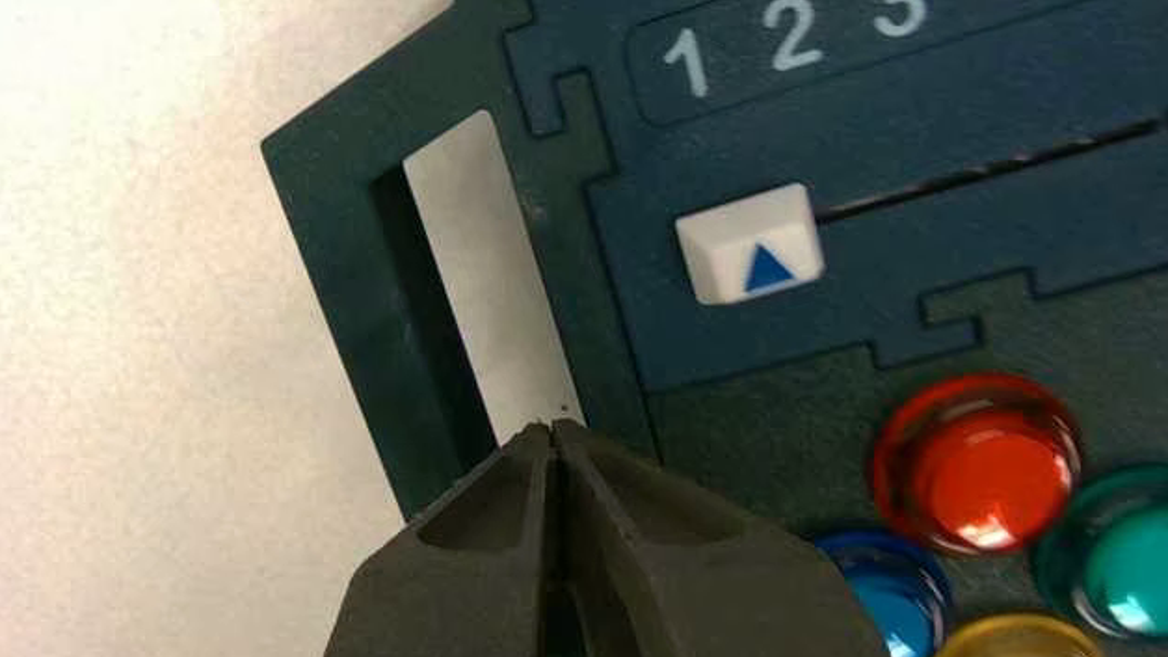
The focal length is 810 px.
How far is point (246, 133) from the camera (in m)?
0.216
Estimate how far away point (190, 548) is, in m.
0.257
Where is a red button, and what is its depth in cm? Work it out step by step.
Location: (975, 462)
Edge pixels: (974, 375), (974, 553)
Span in the image = 553 - 375 = 178 px
Real span ~ 3.1 cm
Distance from the camera = focal length * real span / span in the image = 810 * 3.1 / 178 = 14.1 cm
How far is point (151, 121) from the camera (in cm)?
21.7
